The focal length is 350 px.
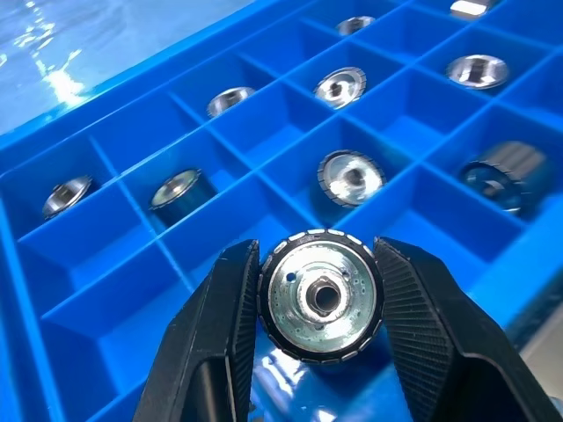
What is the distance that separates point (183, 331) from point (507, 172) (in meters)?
0.15

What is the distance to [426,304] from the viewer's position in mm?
67

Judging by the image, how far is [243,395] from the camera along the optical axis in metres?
0.07

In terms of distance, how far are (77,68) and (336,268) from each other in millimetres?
369

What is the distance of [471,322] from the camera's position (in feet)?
0.21

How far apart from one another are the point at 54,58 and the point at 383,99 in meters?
0.36

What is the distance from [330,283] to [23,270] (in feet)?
0.44

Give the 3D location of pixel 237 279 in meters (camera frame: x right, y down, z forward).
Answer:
(-0.009, 0.015, 0.075)

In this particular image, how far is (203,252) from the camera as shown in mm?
172

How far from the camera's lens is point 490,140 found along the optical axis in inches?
7.07

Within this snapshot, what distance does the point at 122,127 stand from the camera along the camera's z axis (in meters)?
0.21

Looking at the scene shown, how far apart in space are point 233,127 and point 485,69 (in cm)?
15.0

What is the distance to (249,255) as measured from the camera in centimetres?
8.4

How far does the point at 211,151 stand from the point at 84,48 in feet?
0.92

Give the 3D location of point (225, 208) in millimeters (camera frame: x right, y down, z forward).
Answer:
(-25, 0, 166)

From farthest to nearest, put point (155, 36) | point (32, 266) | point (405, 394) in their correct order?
point (155, 36), point (32, 266), point (405, 394)

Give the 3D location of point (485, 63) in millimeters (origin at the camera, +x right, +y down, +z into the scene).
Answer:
(122, -86, 203)

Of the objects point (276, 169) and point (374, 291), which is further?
point (276, 169)

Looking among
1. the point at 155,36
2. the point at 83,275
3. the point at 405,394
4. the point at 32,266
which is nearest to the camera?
the point at 405,394

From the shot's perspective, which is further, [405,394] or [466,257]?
[466,257]

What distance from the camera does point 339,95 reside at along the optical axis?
0.20 metres

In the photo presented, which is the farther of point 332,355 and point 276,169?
point 276,169

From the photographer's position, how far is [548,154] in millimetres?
161
